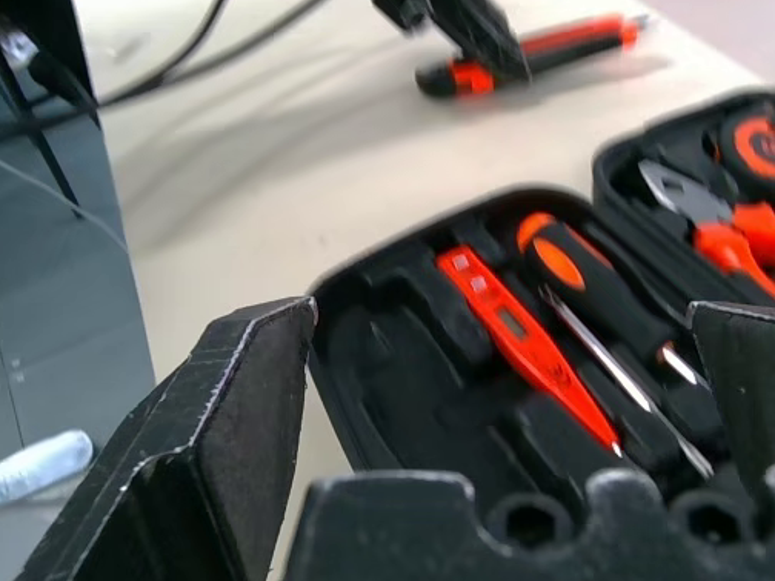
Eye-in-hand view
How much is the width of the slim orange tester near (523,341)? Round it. Something like 2 cm.
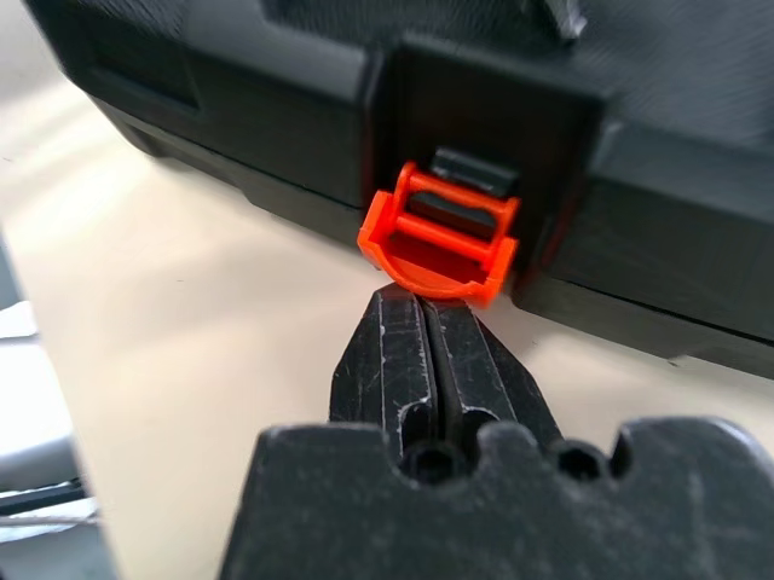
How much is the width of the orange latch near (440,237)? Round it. Something like 3 cm.
